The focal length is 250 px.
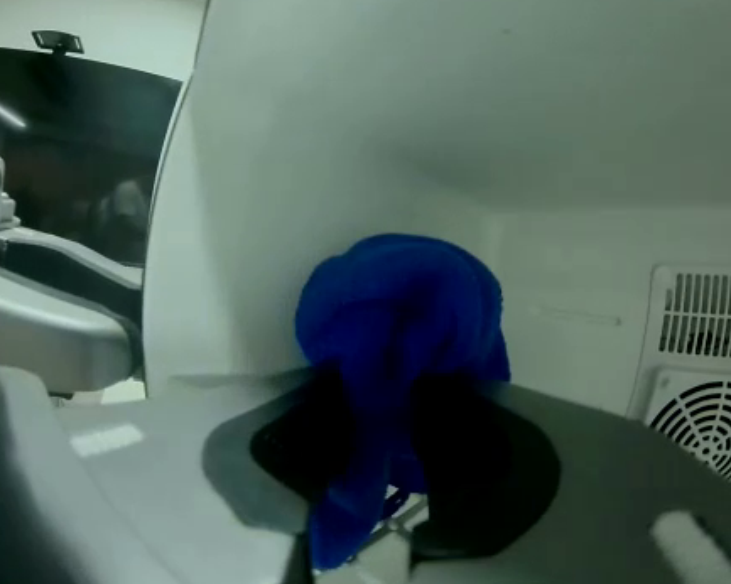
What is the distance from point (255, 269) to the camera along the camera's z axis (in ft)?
0.296

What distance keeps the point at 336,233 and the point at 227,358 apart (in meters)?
0.065

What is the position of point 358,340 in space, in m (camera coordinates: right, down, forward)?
(-0.002, 0.017, 0.092)

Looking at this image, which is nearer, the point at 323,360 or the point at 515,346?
the point at 323,360

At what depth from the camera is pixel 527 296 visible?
0.529 feet

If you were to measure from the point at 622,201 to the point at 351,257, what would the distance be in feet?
0.524

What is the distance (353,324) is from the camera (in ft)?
0.307

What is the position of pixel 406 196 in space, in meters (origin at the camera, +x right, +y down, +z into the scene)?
(0.021, -0.050, 0.126)

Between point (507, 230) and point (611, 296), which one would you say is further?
point (507, 230)

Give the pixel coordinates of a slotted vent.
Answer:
(721, 314)

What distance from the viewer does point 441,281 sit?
0.085 m

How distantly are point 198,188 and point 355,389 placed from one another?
0.088 meters

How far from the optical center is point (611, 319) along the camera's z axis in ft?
0.391

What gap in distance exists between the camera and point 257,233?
88 mm

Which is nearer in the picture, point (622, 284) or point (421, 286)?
point (421, 286)

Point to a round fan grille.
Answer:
(709, 424)

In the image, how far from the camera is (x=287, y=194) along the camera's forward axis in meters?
0.091

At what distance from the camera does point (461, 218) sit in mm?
161

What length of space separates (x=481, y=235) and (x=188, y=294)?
183mm
